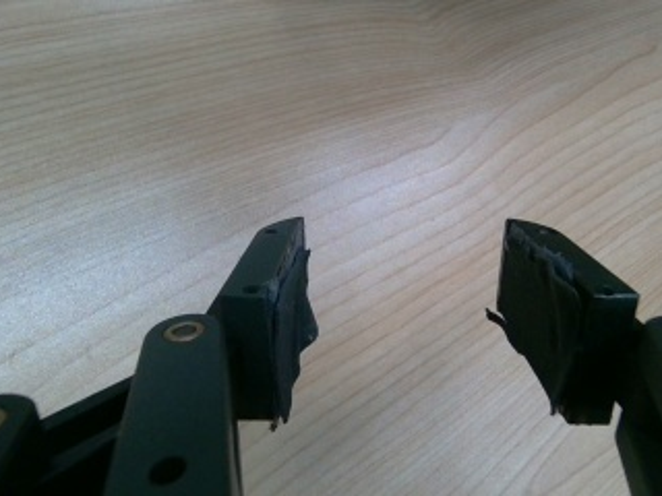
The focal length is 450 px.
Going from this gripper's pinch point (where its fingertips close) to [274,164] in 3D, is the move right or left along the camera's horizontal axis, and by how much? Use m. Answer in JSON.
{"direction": "left", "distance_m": 0.037}

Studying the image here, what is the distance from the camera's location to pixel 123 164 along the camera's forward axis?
138 mm

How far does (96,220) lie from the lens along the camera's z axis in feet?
0.434

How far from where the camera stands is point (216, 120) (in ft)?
0.494

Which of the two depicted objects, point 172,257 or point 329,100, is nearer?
point 172,257

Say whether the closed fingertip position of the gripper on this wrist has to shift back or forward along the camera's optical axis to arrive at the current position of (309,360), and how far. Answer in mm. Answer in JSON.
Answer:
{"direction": "forward", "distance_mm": 28}

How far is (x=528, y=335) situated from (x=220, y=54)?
5.29 inches

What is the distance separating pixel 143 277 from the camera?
0.132 m

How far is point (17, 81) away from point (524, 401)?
0.193 metres

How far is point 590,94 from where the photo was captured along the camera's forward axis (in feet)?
0.687

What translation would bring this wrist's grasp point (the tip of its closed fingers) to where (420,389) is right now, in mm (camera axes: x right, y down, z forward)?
(12, 41, 35)

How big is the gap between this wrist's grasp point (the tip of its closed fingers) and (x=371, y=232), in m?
0.047

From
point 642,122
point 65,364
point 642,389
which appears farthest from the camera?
point 642,122

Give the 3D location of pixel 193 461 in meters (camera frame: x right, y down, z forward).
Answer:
(-0.015, 0.023, 0.050)

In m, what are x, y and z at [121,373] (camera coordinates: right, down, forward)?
(-0.057, 0.034, 0.124)

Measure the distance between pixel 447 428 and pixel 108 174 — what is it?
0.437 ft

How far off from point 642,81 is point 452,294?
172 mm

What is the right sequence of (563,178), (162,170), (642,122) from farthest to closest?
(642,122) → (563,178) → (162,170)

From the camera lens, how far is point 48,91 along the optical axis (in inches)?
5.42

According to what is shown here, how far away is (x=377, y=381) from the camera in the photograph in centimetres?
14.4

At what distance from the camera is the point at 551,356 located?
8.1cm

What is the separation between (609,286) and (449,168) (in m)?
0.109

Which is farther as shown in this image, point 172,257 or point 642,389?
point 172,257

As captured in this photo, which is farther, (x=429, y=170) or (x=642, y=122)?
(x=642, y=122)

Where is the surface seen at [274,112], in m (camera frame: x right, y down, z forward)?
(-0.020, -0.047, 0.157)

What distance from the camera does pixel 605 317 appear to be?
6.9 cm

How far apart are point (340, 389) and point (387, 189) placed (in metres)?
0.072
